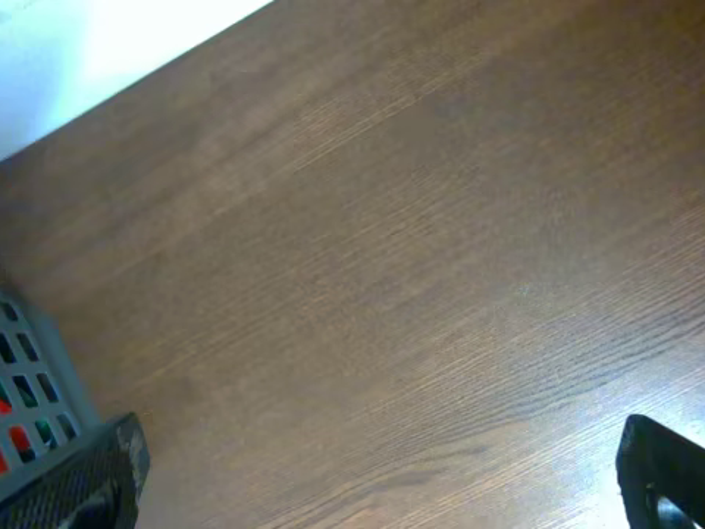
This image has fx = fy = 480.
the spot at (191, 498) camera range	40.3 cm
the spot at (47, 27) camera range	34.8 cm
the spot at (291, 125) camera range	41.3 cm
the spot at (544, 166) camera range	37.5 cm
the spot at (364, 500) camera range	37.9 cm
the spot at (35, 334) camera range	42.3 cm
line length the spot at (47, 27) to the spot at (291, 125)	18.2 cm
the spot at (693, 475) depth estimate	6.8 cm
